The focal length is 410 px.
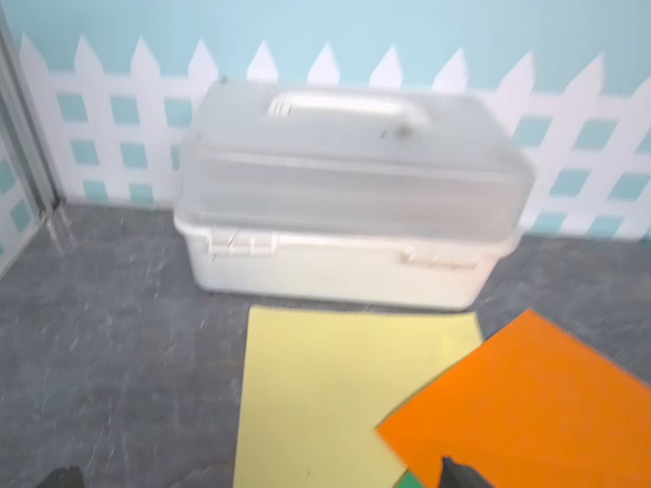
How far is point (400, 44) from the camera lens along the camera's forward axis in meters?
0.400

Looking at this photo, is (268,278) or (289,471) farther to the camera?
(268,278)

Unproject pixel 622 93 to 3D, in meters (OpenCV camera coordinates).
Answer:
(0.267, -0.129, 0.439)

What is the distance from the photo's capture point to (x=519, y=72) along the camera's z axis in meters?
0.422

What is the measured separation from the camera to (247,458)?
252 millimetres

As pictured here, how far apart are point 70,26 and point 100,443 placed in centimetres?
35.3

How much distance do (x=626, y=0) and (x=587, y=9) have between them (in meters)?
0.028

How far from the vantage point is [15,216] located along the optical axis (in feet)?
1.368

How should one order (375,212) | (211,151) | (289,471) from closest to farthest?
(289,471) → (211,151) → (375,212)

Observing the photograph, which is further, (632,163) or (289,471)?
(632,163)

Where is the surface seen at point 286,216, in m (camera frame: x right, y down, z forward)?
(-0.031, -0.019, 0.305)

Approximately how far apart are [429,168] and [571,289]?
0.213 meters

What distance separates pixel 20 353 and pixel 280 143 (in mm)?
256

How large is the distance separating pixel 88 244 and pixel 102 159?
4.26 inches

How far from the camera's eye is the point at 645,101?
1.458 ft

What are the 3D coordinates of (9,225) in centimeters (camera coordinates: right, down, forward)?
(-36.1, -2.1, 40.9)

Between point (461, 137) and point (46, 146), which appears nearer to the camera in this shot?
point (461, 137)

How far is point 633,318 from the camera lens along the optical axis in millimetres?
397

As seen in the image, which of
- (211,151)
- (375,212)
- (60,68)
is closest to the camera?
(211,151)

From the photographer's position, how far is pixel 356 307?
14.29 inches

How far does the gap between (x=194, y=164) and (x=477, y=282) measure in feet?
0.786

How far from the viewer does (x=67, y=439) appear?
240mm

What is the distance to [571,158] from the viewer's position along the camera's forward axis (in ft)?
1.553
